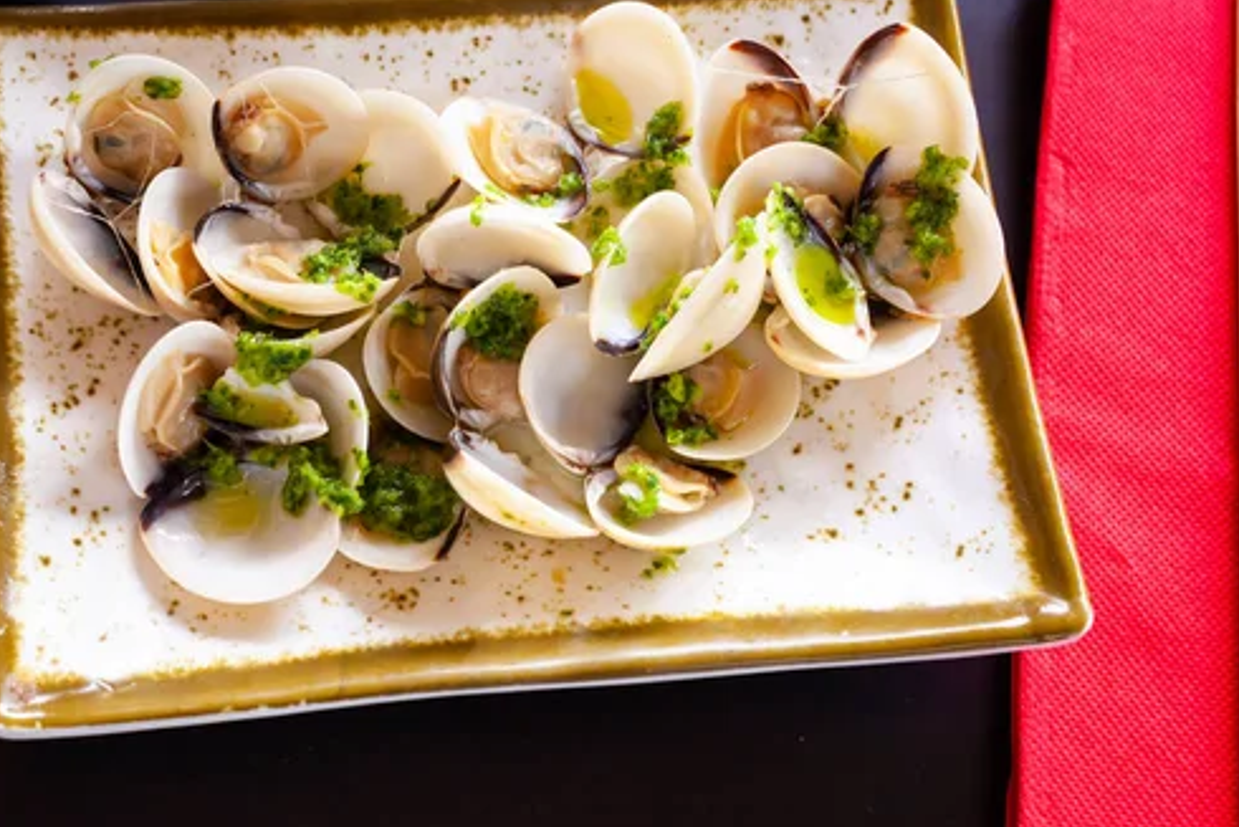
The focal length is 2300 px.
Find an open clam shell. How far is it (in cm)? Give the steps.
Pixel: (259, 517)
Endpoints: (195, 593), (360, 400)
Apparent size = sqrt((360 - 195)^2 + (593 - 400)^2) = 254 px
True size ≈ 5.0 cm
Depth = focal length * true size / apparent size = 2300 * 5.0 / 254 = 45.3 cm
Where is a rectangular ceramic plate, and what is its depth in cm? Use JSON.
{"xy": [501, 610], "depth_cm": 46.0}
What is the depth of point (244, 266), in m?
0.466
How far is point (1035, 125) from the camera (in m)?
0.539
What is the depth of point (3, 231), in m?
0.468
